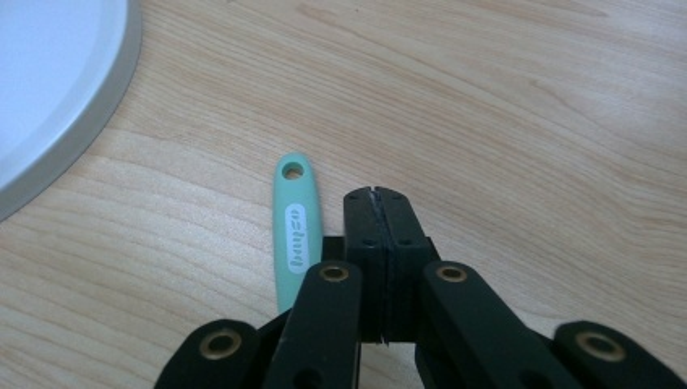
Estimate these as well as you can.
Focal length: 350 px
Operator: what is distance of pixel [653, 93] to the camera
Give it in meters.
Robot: It's 0.154 meters away.
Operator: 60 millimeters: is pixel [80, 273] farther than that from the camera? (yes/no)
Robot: Yes
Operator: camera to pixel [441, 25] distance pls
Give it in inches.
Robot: That's 6.7 inches.
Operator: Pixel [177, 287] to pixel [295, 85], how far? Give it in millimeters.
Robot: roughly 95 millimeters
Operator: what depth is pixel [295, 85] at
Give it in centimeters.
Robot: Looks like 15.6 centimeters.
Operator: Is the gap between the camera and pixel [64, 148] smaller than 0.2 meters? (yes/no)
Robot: Yes
